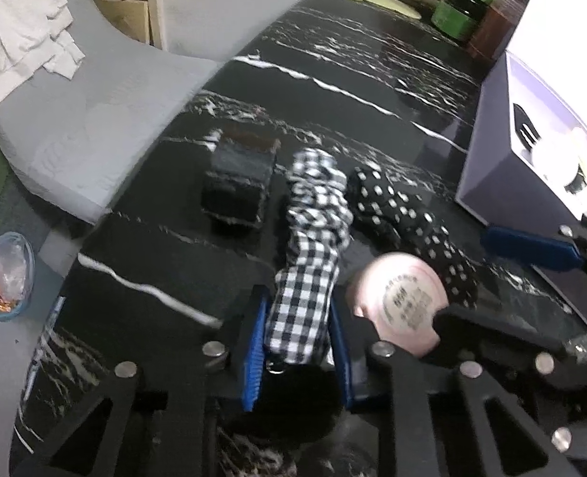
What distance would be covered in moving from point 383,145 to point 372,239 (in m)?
0.073

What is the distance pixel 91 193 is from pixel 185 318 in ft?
1.488

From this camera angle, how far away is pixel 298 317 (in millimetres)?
98

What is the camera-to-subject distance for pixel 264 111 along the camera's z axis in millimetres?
180

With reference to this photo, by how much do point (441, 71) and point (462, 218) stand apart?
19.5 centimetres

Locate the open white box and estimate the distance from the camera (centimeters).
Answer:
(483, 176), 15.0 centimeters

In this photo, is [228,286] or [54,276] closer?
[228,286]

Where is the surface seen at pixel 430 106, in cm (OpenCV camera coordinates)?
(12.1, -11.4, 21.7)

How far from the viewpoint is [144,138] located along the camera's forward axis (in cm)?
48.7

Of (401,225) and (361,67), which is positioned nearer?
(401,225)

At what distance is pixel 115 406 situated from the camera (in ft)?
0.169

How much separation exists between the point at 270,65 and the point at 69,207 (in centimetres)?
48.8

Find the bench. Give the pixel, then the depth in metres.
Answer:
[355, 68], 0.220 metres

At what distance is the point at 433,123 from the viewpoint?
0.207 meters

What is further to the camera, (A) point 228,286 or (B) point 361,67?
(B) point 361,67

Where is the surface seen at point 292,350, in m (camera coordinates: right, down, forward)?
(-0.001, 0.038, 0.093)

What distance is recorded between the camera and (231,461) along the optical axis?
0.099 meters

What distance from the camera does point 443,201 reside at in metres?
0.175

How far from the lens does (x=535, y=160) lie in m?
0.205
